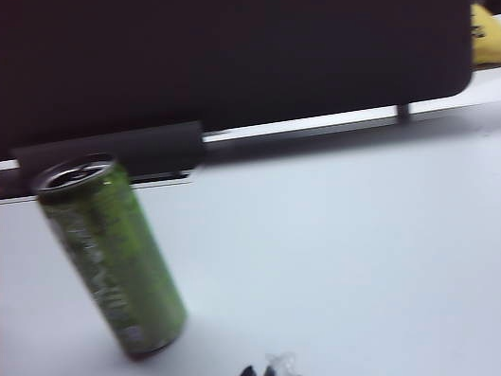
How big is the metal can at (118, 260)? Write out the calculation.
Actual size ≈ 15.0 cm
Endpoints: (69, 161), (161, 346)
Apparent size = sqrt((161 - 69)^2 + (346 - 161)^2) = 207 px
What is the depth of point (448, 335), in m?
0.289
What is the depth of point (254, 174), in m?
0.586
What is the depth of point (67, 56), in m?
0.677
